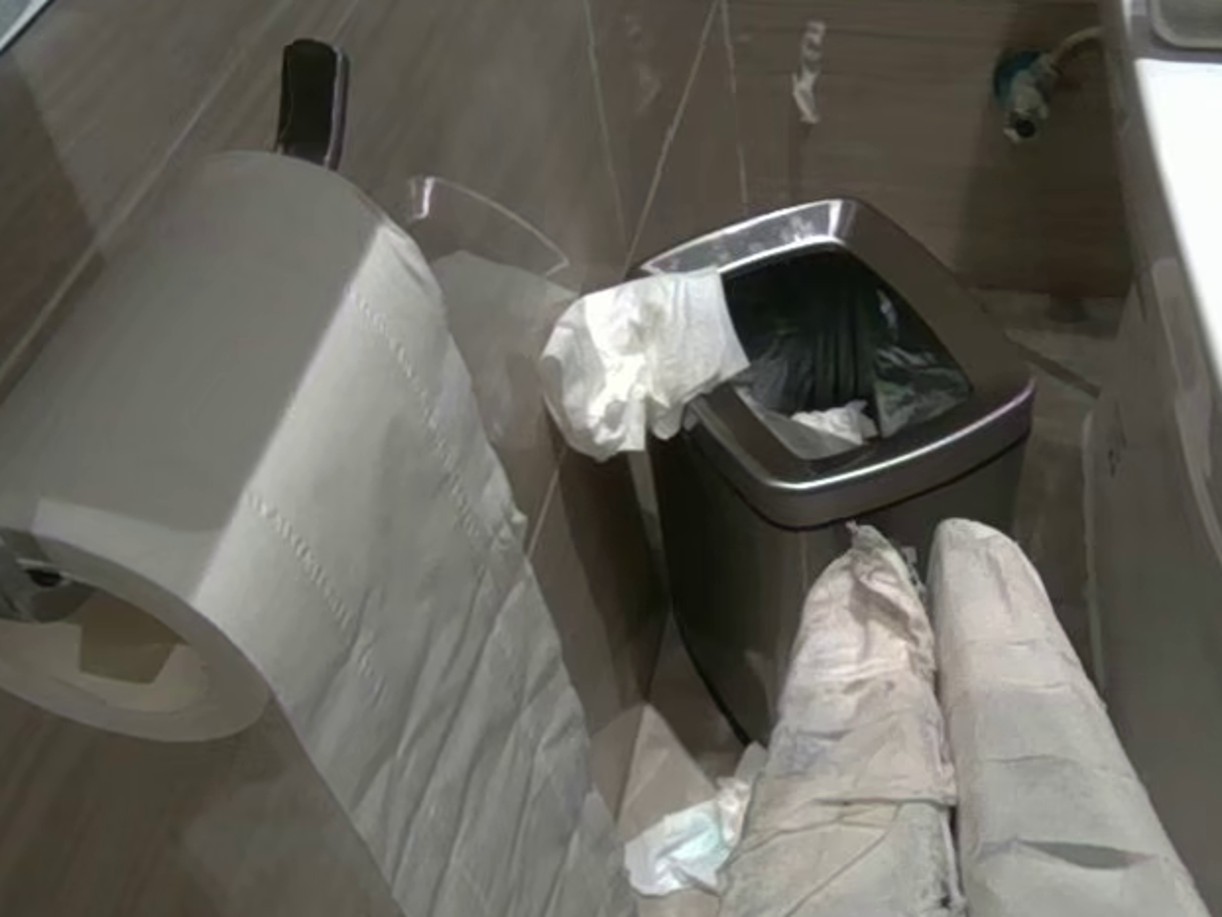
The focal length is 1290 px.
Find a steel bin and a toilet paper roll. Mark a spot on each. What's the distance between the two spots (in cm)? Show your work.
Steel bin: pixel (837, 471), depth ≈ 65.8 cm
Toilet paper roll: pixel (185, 451), depth ≈ 21.8 cm
Difference across the image ≈ 13.7 cm
Depth difference = 65.8 - 21.8 = 44.0 cm
Distance = √(difference across the image² + depth difference²) = √(13.7² + 44.0²) = 46.1 cm
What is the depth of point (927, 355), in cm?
74.4
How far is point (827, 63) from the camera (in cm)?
105.1
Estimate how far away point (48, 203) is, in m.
0.284
